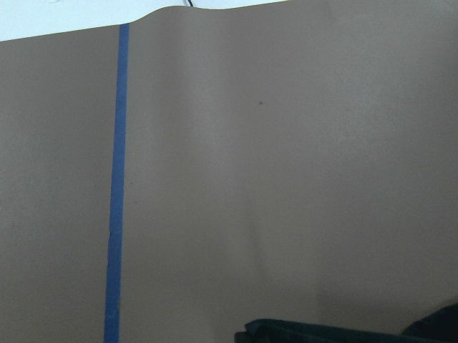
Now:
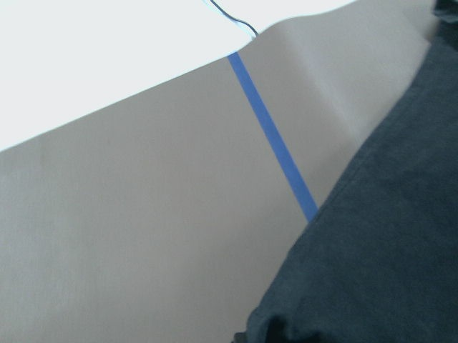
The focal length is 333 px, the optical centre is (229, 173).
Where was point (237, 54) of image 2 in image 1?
[128, 25]
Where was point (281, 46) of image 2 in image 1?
[166, 29]
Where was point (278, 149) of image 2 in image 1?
[119, 118]
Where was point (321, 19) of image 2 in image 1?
[210, 15]
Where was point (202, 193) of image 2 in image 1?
[45, 137]
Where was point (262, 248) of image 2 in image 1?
[69, 193]
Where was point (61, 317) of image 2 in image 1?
out of view
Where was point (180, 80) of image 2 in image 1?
[73, 35]
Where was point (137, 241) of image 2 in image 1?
out of view
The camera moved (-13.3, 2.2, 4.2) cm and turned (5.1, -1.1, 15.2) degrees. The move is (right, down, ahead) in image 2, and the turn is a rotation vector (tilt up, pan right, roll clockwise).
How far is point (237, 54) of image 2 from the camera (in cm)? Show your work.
Same point in image 1: (128, 25)
Lens distortion: small
With the camera's turn undone = (128, 25) rotated by (-5.1, 1.1, -15.2) degrees = (108, 89)
Disparity in x = 108 - 237 = -129 px
Pixels from centre = 108 - 229 = -121 px
Depth = (focal length * move right - pixels from centre * move ahead) / disparity = (333 * (-13.3) - (-121) * 4.2) / (-129) = (-4428.9 - (-508.2)) / (-129) = -3920.7 / (-129) = 30.4 cm
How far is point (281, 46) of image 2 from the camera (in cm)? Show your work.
Same point in image 1: (166, 29)
Lens distortion: small
With the camera's turn undone = (166, 29) rotated by (-5.1, 1.1, -15.2) degrees = (144, 83)
Disparity in x = 144 - 281 = -137 px
Pixels from centre = 144 - 229 = -85 px
Depth = (focal length * move right - pixels from centre * move ahead) / disparity = (333 * (-13.3) - (-85) * 4.2) / (-137) = (-4428.9 - (-357)) / (-137) = -4071.9 / (-137) = 29.7 cm
